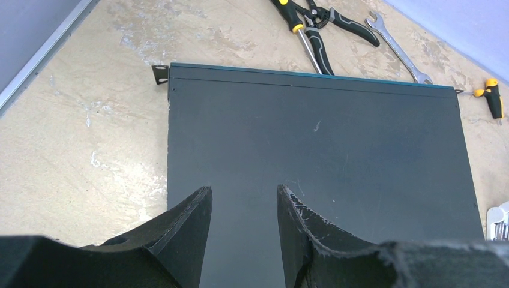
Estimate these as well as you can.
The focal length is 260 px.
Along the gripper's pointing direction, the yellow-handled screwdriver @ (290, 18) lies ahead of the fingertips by 330 millimetres.
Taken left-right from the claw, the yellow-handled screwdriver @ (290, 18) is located 58 millimetres to the right.
